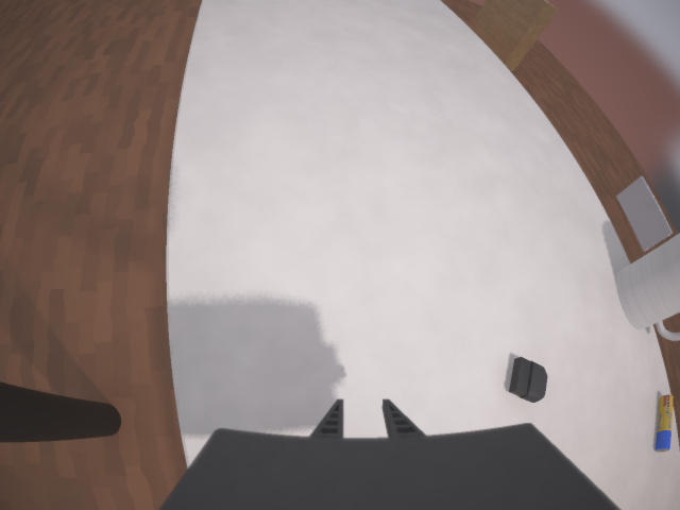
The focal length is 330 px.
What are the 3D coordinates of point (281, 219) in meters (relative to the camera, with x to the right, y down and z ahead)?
(-0.040, -0.024, 0.220)

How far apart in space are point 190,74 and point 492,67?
495mm

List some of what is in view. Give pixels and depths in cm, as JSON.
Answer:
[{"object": "mug", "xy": [652, 288], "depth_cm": 25.7}, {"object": "plug", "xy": [528, 380], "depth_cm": 20.4}, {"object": "battery", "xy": [664, 423], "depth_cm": 22.4}]

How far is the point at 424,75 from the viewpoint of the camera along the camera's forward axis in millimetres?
378

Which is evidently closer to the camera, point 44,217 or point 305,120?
point 305,120

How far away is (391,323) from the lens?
208 mm

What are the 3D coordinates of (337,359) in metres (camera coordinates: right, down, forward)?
(-0.002, 0.061, 0.188)

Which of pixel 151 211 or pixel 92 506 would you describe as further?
pixel 151 211

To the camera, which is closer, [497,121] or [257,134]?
[257,134]

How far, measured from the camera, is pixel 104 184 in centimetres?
93.5

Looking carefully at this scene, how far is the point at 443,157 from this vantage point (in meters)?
0.303

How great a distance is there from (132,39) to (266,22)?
1.701 meters

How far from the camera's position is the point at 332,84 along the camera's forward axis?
31.0cm

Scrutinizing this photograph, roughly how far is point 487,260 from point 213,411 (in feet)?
0.751

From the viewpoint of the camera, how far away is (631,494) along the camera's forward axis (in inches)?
7.36

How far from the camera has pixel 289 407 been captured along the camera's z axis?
0.168 m

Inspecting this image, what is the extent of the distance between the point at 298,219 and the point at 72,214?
1.071 metres

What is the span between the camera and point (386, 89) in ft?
1.093
